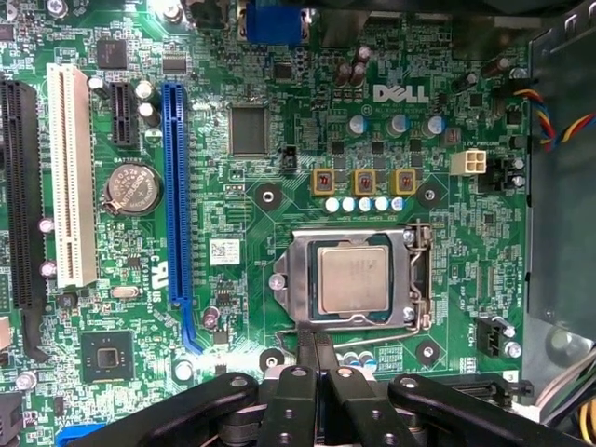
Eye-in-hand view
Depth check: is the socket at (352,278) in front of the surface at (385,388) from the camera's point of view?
No
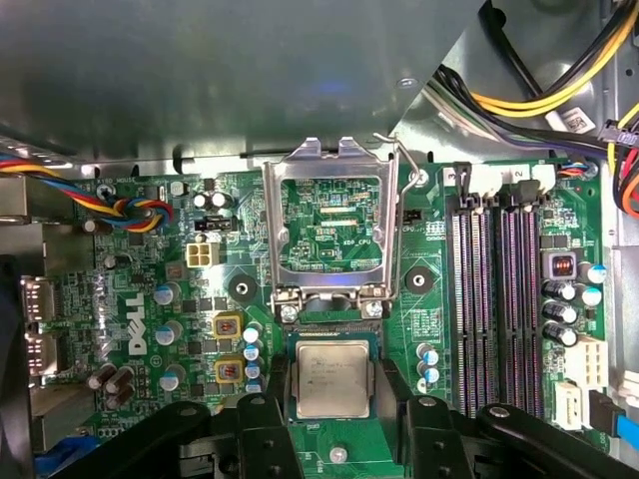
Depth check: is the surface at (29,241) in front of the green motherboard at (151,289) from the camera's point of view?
Yes
